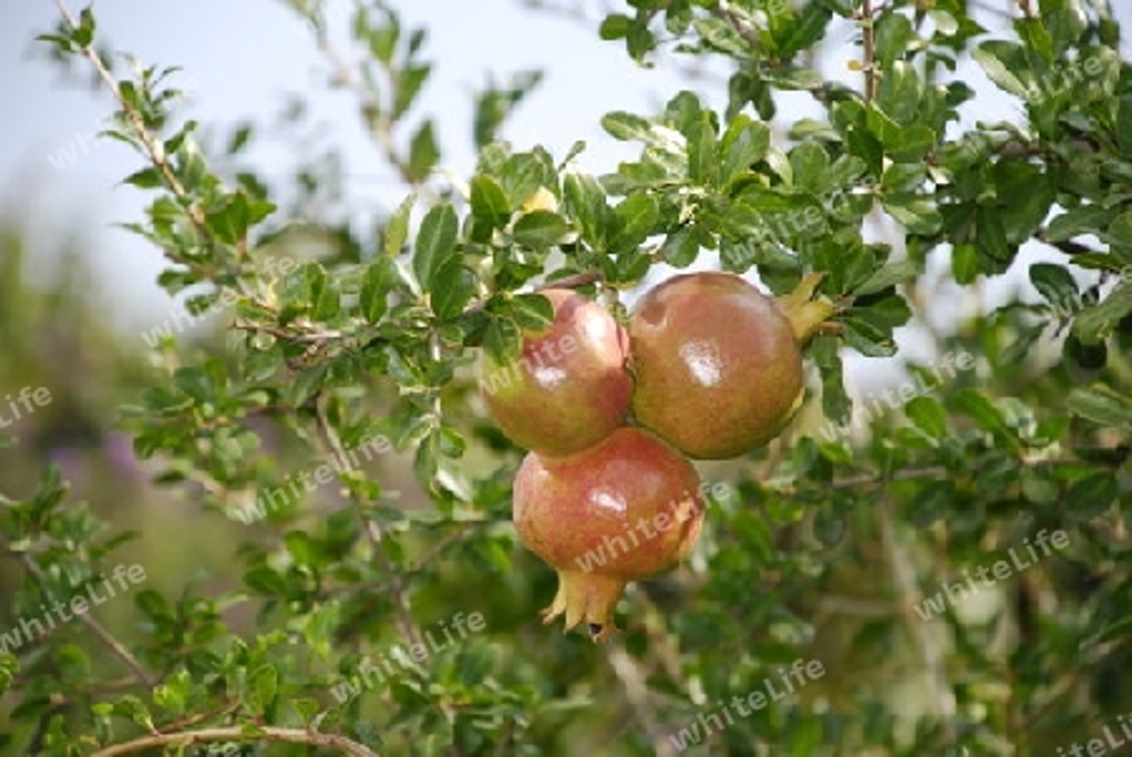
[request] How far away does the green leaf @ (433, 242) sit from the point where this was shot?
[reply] roughly 72.7 cm
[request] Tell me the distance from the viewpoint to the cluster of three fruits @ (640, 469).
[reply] roughly 71.9 cm
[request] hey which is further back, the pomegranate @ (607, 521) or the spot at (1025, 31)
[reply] the spot at (1025, 31)
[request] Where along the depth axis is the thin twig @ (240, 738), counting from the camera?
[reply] roughly 80.0 cm
